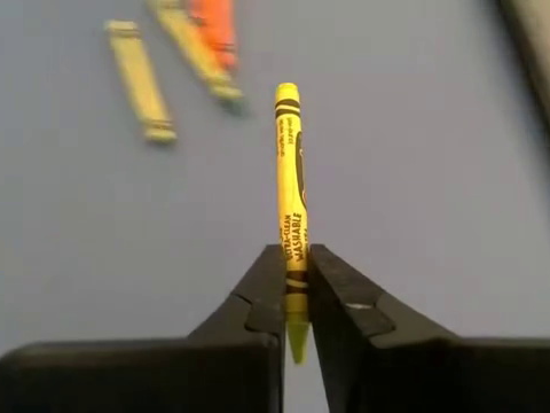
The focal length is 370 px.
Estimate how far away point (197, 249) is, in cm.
19.9
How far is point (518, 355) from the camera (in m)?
0.035
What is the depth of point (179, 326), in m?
0.185
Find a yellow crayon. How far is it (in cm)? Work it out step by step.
Position in the image: (132, 59)
Opposite edges: (125, 86), (153, 76)
Span in the image = sqrt((153 - 125)**2 + (86 - 76)**2) = 30 px
Real span ~ 1.7 cm
Distance from the camera = focal length * real span / span in the image = 370 * 1.7 / 30 = 21.0 cm
